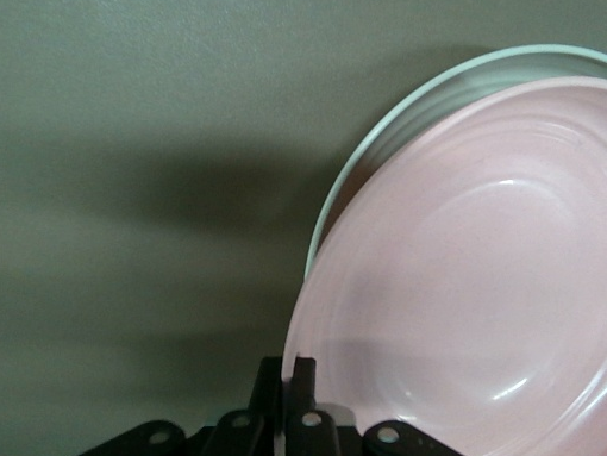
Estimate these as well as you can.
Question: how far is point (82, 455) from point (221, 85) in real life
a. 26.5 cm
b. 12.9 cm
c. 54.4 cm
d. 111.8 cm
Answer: b.

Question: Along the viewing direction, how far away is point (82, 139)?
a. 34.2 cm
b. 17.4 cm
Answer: b.

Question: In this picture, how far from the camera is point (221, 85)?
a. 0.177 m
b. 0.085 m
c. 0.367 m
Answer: a.

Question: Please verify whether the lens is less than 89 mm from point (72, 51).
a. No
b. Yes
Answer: a.

